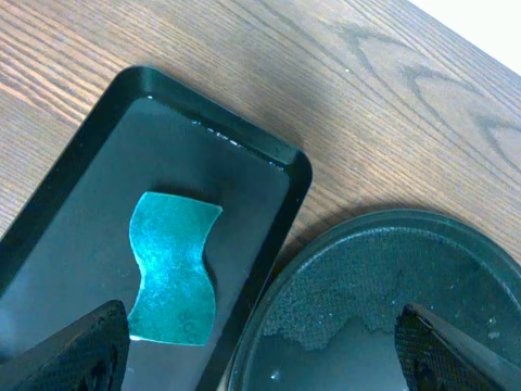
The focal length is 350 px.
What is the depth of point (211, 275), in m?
0.313
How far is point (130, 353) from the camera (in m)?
0.286
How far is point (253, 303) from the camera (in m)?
0.297
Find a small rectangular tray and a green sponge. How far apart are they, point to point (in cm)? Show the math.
Small rectangular tray: at (160, 141), depth ≈ 32.7 cm
Green sponge: at (172, 221), depth ≈ 28.5 cm
Difference in the image plane ≈ 7.4 cm
Depth difference = 32.7 - 28.5 = 4.2 cm
Distance = √(difference in the image plane² + depth difference²) = √(7.4² + 4.2²) = 8.5 cm
